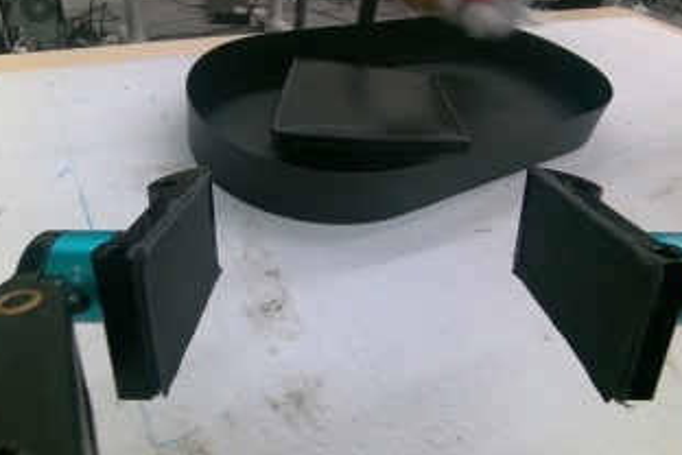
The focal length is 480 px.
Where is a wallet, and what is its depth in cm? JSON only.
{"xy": [350, 106], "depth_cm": 25.7}
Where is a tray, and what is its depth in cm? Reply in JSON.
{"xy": [530, 95], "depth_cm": 36.6}
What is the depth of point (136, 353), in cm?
7.3
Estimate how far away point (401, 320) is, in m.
0.187
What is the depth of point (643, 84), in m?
0.417
